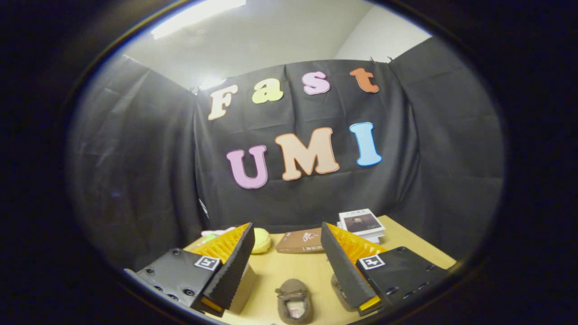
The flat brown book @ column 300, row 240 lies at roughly 60.1 centimeters from the camera.
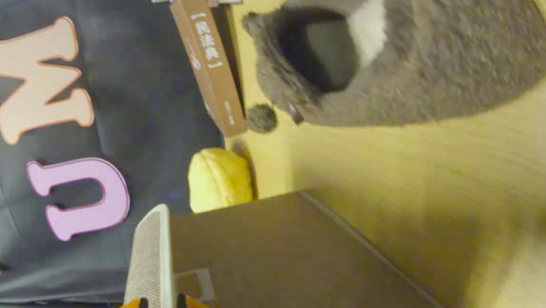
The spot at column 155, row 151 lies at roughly 88.5 centimeters from the camera.
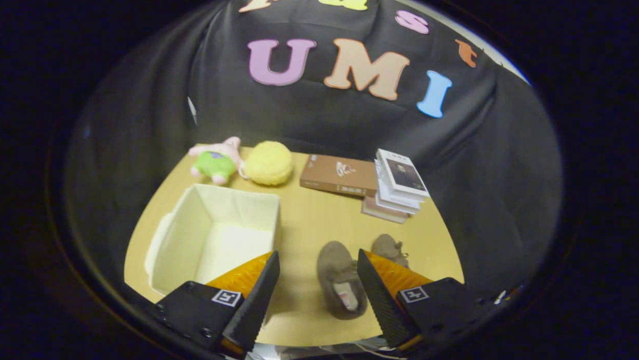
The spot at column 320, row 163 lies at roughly 65.0 centimeters from the camera.
